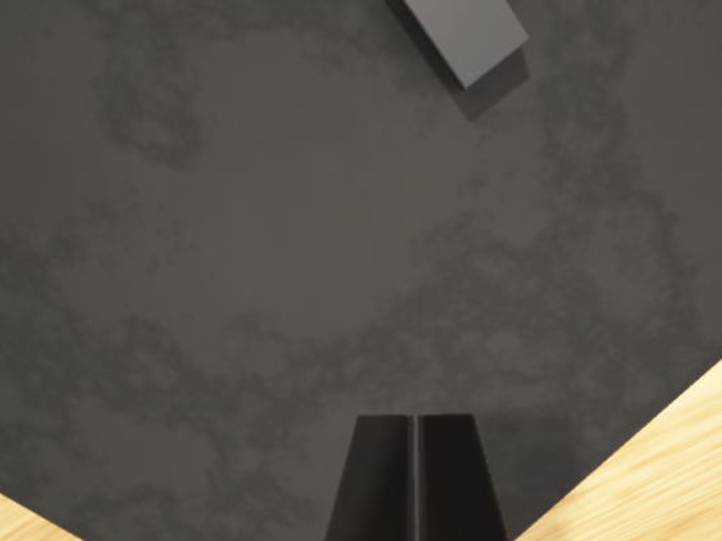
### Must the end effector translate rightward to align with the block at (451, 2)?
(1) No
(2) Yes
2

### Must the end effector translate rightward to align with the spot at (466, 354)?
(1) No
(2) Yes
2

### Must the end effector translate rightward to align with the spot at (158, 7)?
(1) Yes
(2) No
2

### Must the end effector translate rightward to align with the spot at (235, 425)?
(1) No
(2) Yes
1

